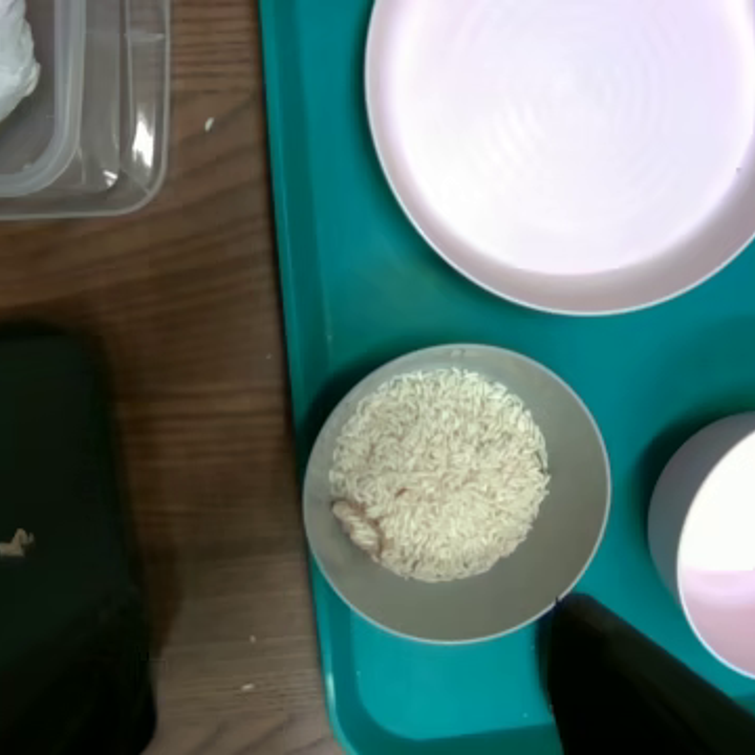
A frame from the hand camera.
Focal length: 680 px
Reply with right or left: which side of the white plate located at (x=590, y=124) is the teal tray located at (x=743, y=347) on in the image?
Answer: Right
Ignoring left and right, is the white plate located at (x=590, y=124) up or down from the teal tray located at (x=743, y=347) in the picture?
Answer: Up
